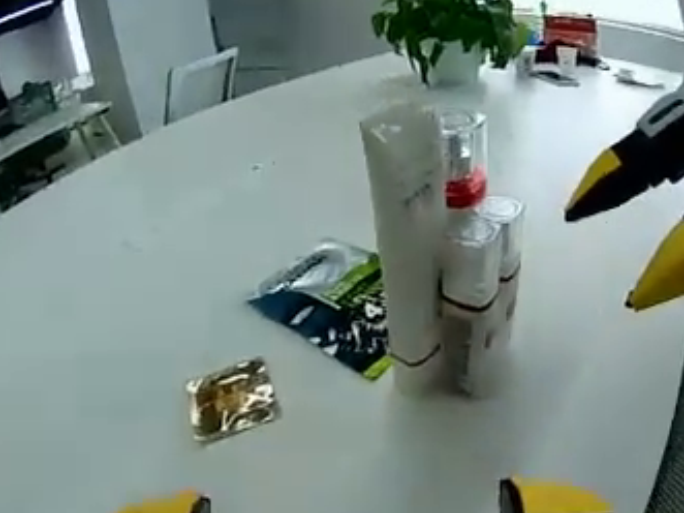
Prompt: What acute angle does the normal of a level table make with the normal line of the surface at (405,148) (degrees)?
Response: 82

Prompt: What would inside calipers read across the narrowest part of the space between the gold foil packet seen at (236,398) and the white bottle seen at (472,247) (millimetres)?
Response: 115

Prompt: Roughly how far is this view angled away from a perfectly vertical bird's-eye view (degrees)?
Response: 57

